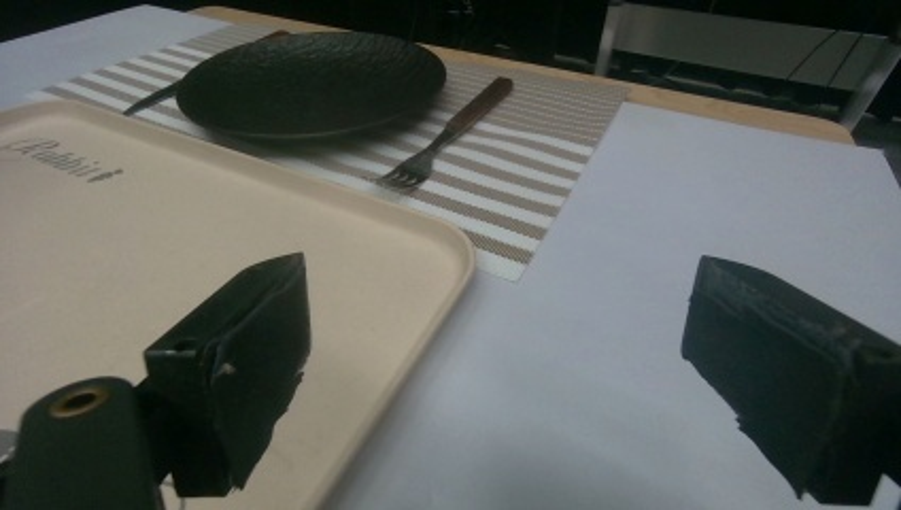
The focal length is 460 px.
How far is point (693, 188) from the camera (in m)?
0.297
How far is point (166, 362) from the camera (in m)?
0.060
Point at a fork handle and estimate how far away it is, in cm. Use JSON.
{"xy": [498, 90], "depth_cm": 38.6}
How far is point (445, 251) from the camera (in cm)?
24.5
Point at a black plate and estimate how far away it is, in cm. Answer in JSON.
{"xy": [302, 86], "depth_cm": 39.0}
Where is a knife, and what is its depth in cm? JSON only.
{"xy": [141, 105], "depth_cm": 37.8}
